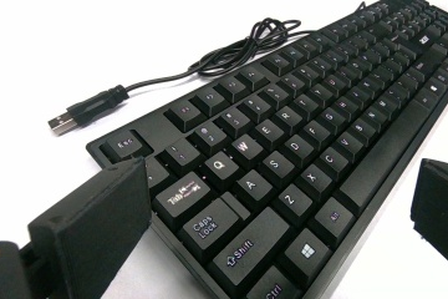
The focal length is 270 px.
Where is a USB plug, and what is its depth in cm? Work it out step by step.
Pixel: (79, 115)
Edge pixels: (84, 101), (93, 119)
Size in pixels = sqrt((93 - 84)^2 + (119 - 101)^2) = 20 px
Physical size ≈ 1.2 cm
Depth = focal length * physical size / size in pixels = 270 * 1.2 / 20 = 16.2 cm
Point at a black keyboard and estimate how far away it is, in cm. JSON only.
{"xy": [276, 151], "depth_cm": 15.2}
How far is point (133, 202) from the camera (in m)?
0.076
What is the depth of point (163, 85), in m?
0.197
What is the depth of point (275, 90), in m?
0.182
